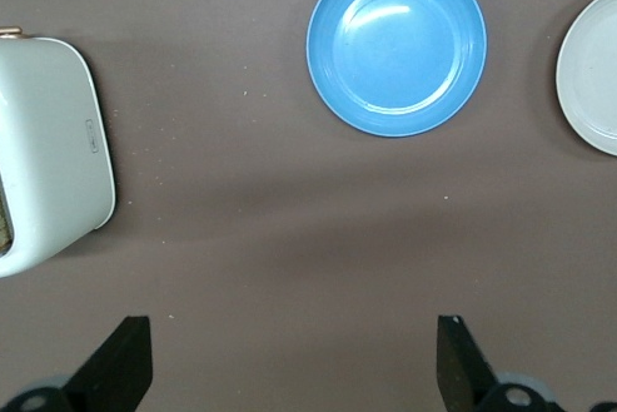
Along the approach vector, what's the offset from the TCP to the toaster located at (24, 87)? Answer in a sentence.
In the pointing direction, the distance still to close between the jaws and the toaster is 0.285m.
Compute the lateral displacement of the toaster from the center of the fingertips. Answer in a sentence.
The off-center distance of the toaster from the gripper centerline is 0.268m to the left.
What's the approach distance from the fingertips to the blue plate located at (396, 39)? Answer in a sentence.
The approach-axis offset between the TCP and the blue plate is 0.401m.
What vertical jog, in the gripper's frame, puts the fingertips in line with the toaster? Answer in a sentence.
In the tool frame, the up-or-down offset from the tool line to the toaster is 0.088m up.
does the tool need to go right to center on the blue plate
Reply YES or NO.
YES.
